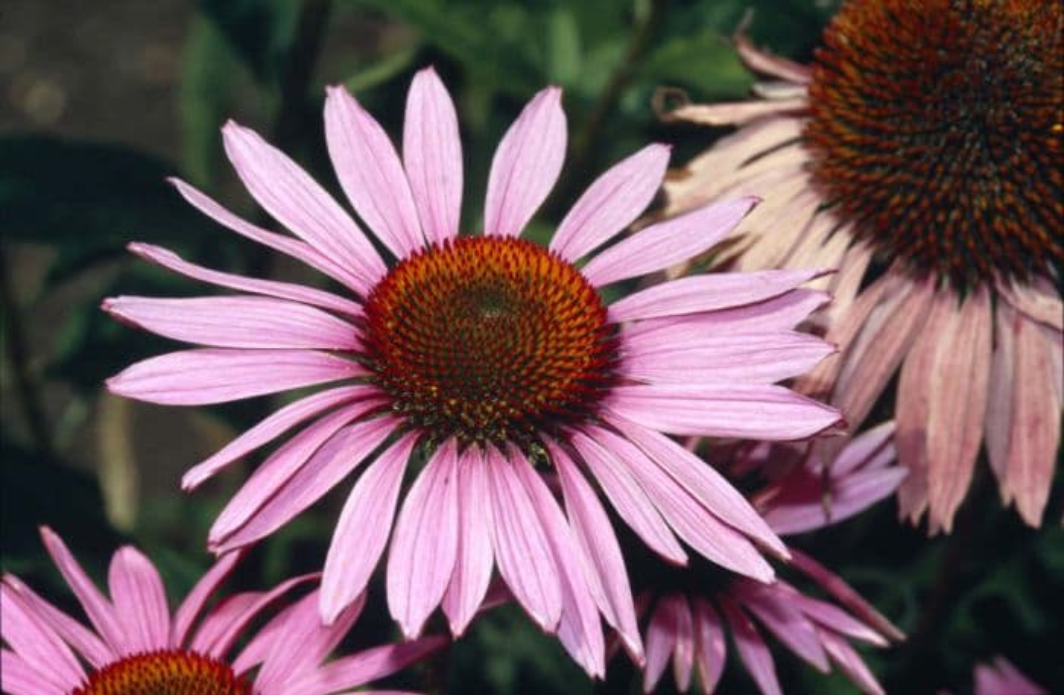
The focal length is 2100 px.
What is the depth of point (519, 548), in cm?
25.9
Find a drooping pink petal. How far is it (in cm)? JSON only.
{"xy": [237, 323], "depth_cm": 27.2}
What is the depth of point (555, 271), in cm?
29.3
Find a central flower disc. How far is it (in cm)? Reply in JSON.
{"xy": [488, 339], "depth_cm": 28.5}
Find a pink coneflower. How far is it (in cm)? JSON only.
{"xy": [482, 368], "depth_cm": 28.2}
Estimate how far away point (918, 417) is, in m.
0.316
